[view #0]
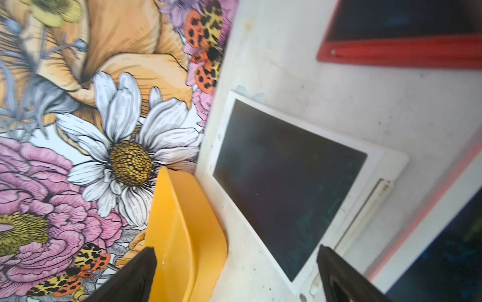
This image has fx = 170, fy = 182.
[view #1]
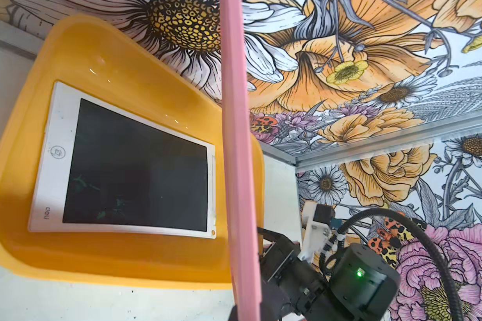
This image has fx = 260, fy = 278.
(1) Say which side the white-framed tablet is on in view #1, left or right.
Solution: Left
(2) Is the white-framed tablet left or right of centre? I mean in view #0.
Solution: Right
